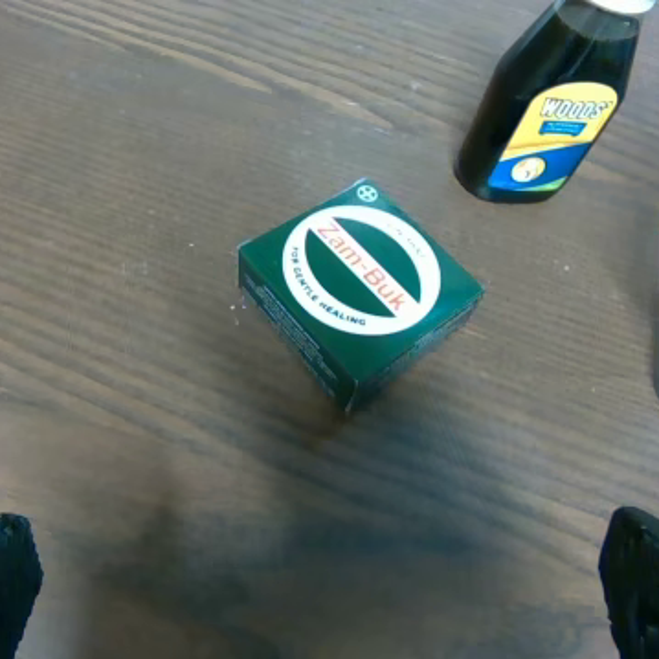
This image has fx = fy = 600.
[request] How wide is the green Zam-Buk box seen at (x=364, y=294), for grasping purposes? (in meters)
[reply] ~0.064 meters.
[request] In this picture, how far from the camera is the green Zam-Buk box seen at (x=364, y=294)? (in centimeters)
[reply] ~20.4 centimeters.
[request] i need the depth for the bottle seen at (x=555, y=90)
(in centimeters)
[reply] ~22.1 centimeters.
